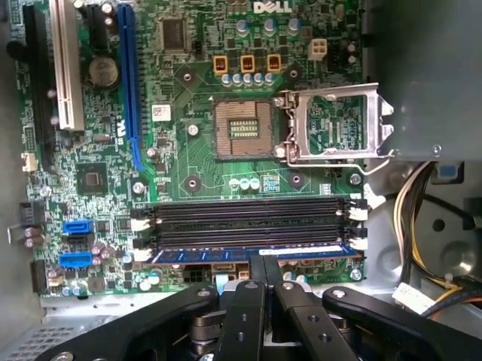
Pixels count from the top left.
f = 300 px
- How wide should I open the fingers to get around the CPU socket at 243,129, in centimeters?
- 3.9 cm
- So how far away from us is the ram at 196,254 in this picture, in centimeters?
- 20.1 cm
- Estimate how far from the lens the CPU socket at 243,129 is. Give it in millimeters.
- 212 mm
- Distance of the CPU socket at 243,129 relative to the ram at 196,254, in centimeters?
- 9.3 cm
